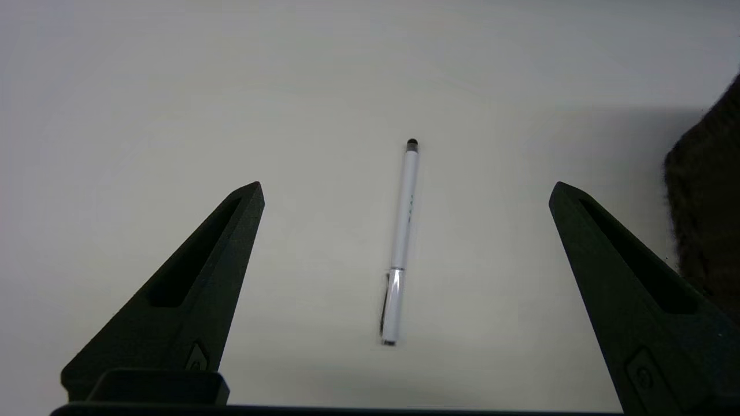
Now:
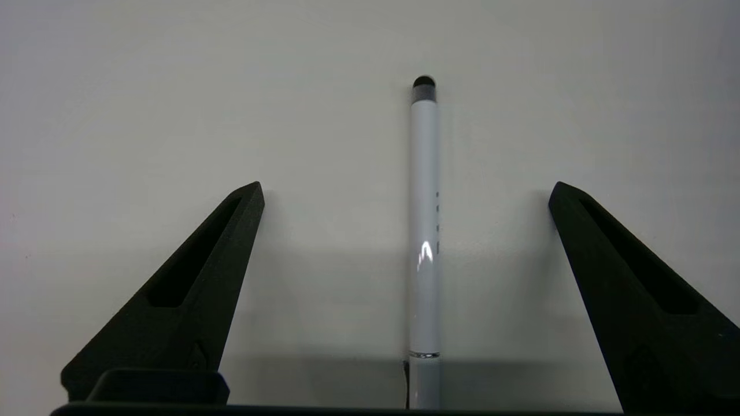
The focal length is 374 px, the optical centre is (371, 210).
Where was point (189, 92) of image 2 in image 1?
[276, 147]
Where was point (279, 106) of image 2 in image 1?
[324, 158]
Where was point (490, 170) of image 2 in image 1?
[437, 203]
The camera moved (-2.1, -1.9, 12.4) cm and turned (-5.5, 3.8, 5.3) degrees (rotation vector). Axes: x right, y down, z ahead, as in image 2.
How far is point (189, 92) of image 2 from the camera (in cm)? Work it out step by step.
Same point in image 1: (276, 147)
Lens distortion: small
Corrected for the turn = (276, 147) rotated by (5.5, -3.8, -5.3) degrees = (239, 118)
Parallax in x = 239 − 189 = 50 px
Pixels from centre = 239 − 371 = -132 px
Depth = (focal length × move right − pixels from centre × move ahead) / parallax = (374 × (-2.1) − (-132) × 12.4) / 50 = (-785.4 − (-1636.8)) / 50 = 851.4 / 50 = 17.0 cm
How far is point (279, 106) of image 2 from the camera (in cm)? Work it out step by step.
Same point in image 1: (324, 158)
Lens distortion: small
Corrected for the turn = (324, 158) rotated by (5.5, -3.8, -5.3) degrees = (291, 126)
Parallax in y = 126 − 106 = 20 px
Pixels from centre = 126 − 210 = -84 px
Depth = (focal length × move down − pixels from centre × move ahead) / parallax = (374 × (-1.9) − (-84) × 12.4) / 20 = (-710.6 − (-1041.6)) / 20 = 331 / 20 = 16.6 cm
